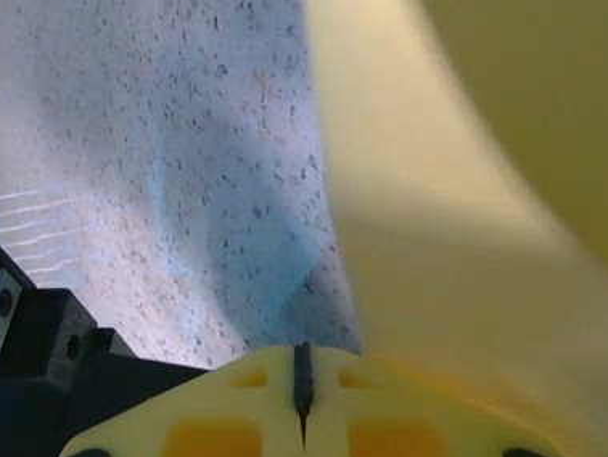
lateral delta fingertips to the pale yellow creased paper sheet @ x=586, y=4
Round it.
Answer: 3 centimetres right.
